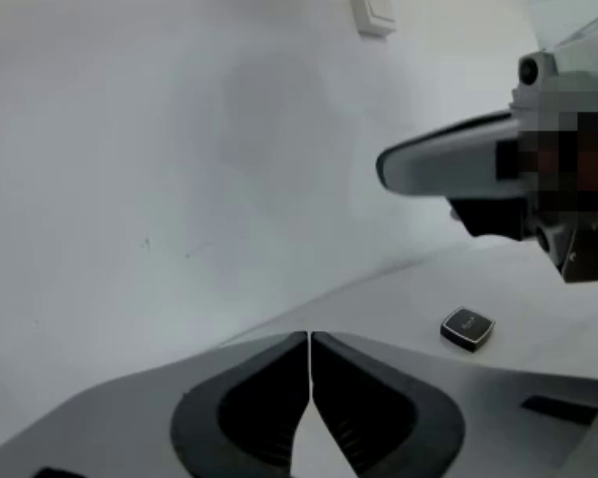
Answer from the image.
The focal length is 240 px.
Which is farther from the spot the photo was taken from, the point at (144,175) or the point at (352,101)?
the point at (352,101)

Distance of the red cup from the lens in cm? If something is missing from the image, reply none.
none

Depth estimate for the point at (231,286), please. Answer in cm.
41.2cm

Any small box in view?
yes

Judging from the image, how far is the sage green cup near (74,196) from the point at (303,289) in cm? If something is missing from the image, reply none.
none

